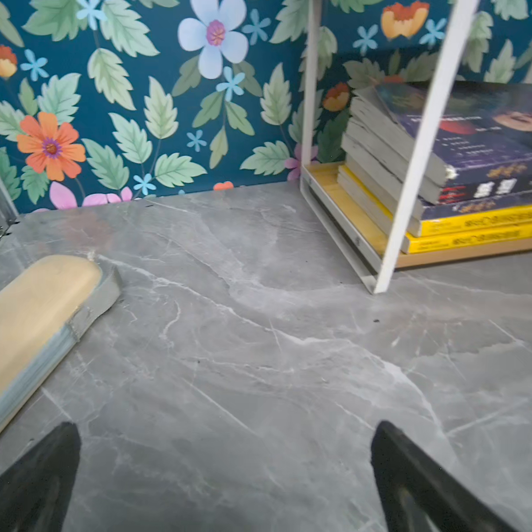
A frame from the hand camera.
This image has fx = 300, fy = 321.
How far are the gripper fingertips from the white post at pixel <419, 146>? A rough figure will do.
0.20 m.

